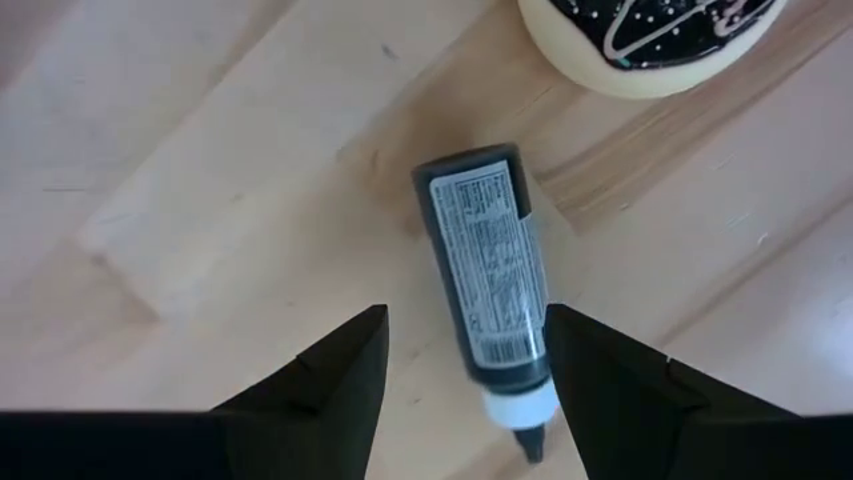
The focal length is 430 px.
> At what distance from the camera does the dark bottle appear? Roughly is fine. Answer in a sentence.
The dark bottle sits about 5 inches away.
